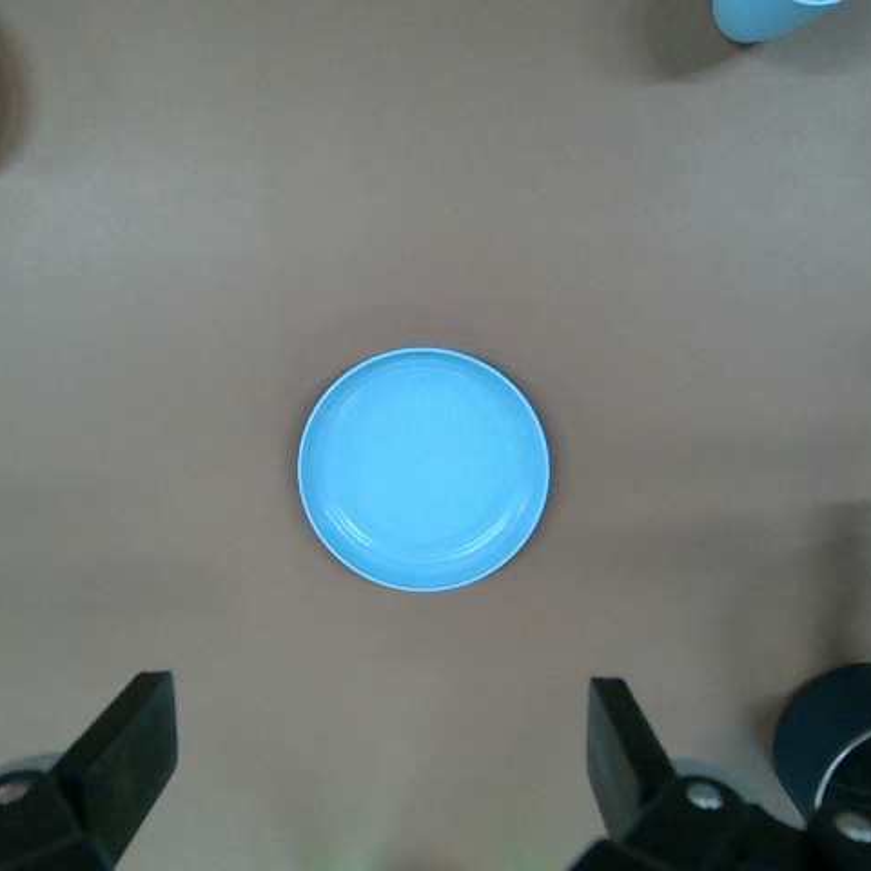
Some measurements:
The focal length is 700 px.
How far off is the blue plate near (421, 467) from the hand's fingertips? Use cm. Use a full sentence.
The separation between the fingertips and the blue plate near (421, 467) measures 41.1 cm.

